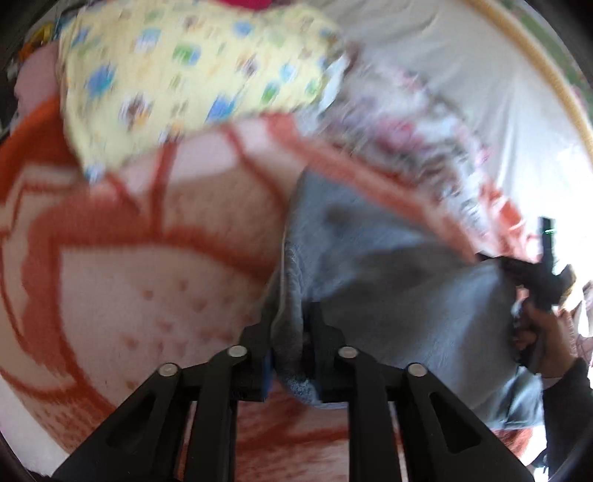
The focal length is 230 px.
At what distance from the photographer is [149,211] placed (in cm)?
16.8

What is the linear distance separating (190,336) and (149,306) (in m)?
0.037

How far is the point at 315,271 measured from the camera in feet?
0.516

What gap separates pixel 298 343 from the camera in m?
0.097

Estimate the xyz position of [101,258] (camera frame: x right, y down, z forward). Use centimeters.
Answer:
(-14.8, 0.7, 13.0)

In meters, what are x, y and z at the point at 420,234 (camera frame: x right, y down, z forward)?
(0.139, -0.016, 0.222)

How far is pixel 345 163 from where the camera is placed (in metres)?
0.289

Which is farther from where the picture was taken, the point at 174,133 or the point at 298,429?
the point at 174,133

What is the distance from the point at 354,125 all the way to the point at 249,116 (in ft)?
0.554

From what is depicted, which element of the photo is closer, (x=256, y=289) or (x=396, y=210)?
(x=256, y=289)

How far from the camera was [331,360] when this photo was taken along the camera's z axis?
0.076 metres

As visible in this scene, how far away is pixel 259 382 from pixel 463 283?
20.4 cm

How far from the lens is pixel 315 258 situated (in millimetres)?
162

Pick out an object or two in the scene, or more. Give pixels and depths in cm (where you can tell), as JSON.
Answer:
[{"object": "grey fleece pants", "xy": [389, 289], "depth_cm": 16.2}, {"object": "yellow cartoon-print pillow", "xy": [193, 74], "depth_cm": 15.1}, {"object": "striped white sheet", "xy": [463, 93]}]

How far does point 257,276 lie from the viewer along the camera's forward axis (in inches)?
6.77

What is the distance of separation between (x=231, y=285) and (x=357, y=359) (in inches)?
4.42

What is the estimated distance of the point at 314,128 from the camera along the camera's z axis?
12.08 inches

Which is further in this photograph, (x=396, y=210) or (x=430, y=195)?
(x=430, y=195)
